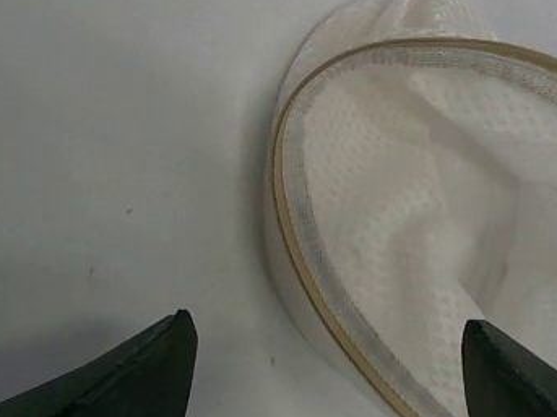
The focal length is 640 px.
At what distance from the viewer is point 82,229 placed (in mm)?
188

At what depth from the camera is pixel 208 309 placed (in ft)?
0.710

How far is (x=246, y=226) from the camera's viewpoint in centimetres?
22.2

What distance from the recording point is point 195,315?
8.39 inches

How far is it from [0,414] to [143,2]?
137mm

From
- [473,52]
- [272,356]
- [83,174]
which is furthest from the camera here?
[272,356]

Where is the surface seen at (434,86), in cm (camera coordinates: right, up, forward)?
(5.7, 4.4, 23.0)

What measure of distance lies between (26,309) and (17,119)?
0.051m

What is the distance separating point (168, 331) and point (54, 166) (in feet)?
0.238

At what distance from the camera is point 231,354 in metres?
0.223

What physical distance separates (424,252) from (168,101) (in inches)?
4.28

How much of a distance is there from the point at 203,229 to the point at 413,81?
0.300 feet

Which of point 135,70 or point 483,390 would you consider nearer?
point 483,390

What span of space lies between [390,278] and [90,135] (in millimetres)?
114

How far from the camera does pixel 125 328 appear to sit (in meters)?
0.198

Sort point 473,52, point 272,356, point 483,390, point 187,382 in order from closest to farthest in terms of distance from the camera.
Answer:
1. point 483,390
2. point 187,382
3. point 473,52
4. point 272,356

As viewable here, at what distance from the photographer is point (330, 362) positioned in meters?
0.248

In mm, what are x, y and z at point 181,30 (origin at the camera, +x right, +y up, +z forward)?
(-29, 55, 204)

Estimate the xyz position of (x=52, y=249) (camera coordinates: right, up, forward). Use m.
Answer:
(-0.062, -0.012, 0.183)

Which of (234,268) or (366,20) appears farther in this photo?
(366,20)

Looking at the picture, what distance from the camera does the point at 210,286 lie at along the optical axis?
0.216 m

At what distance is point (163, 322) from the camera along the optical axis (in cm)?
14.0

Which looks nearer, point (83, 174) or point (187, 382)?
point (187, 382)
